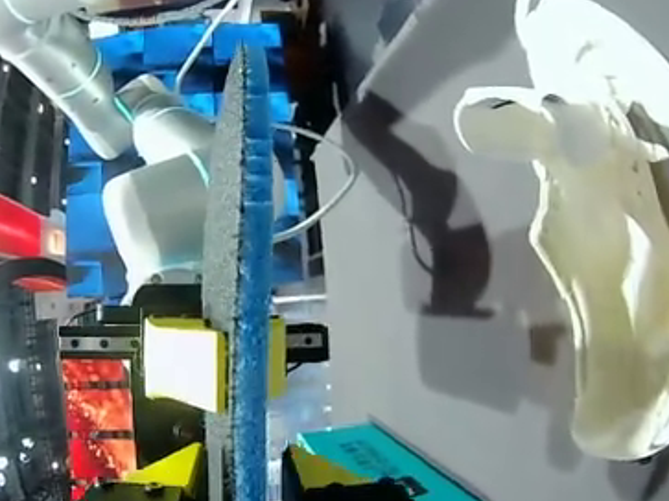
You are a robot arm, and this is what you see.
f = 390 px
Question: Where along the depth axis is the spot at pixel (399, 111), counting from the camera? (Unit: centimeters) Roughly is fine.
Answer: The camera is 55 cm from the spot at pixel (399, 111).

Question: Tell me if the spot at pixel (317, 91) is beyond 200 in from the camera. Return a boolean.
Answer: false

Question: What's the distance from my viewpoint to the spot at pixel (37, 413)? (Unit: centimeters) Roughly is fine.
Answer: It's 480 cm away.

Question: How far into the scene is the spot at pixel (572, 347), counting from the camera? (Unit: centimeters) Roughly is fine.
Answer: Around 27 cm.

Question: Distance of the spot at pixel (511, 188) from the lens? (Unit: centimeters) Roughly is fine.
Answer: The camera is 35 cm from the spot at pixel (511, 188).

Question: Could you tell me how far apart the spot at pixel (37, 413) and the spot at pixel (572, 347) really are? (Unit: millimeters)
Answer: It comes to 7387 mm.

